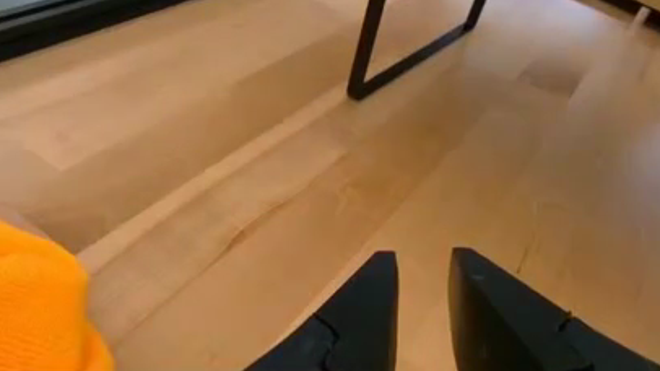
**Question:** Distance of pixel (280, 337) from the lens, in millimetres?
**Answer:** 234 millimetres

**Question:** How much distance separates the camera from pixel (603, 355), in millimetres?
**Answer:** 61 millimetres

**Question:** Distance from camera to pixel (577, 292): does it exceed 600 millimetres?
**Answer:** No

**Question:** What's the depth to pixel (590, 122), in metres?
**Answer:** 0.422 metres

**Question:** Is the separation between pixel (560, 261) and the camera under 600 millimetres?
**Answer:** Yes

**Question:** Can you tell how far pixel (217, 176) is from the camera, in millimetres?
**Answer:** 297 millimetres

